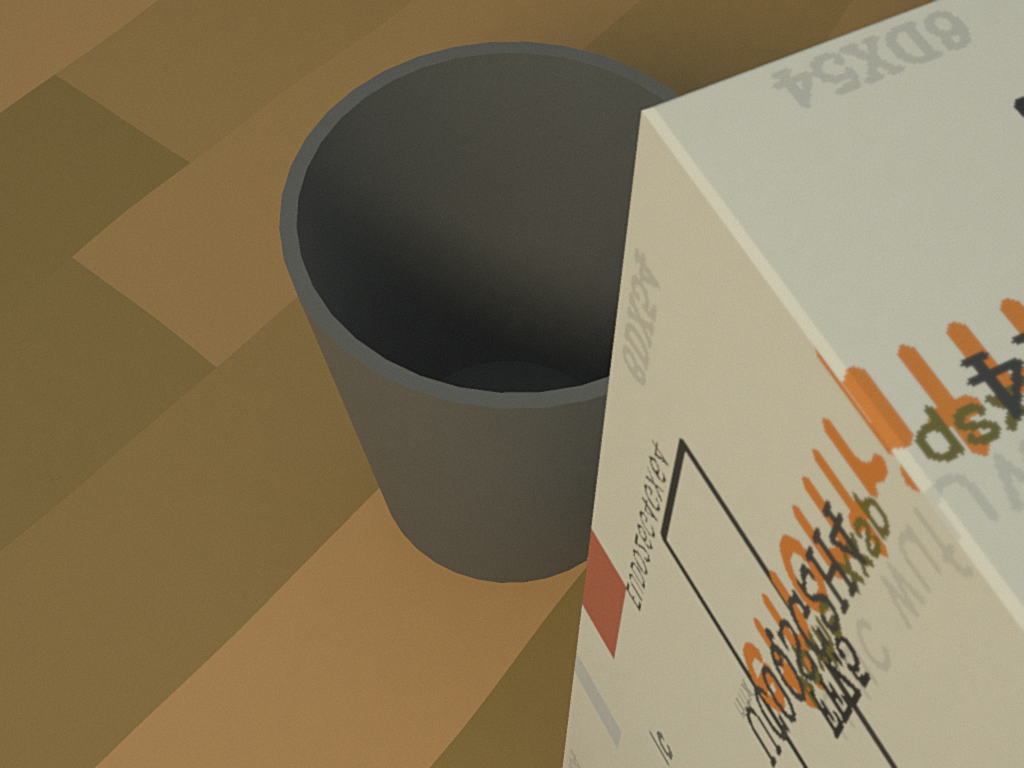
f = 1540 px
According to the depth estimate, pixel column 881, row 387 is 12.9 cm from the camera.
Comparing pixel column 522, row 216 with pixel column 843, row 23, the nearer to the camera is pixel column 522, row 216.
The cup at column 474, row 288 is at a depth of 33.8 cm.
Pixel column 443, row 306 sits 33.8 cm from the camera.
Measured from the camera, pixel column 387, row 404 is 26.3 cm away.
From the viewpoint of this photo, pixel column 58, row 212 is 38.5 cm away.
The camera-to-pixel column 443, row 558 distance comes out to 32.8 cm.
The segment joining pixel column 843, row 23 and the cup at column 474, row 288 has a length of 15.3 cm.
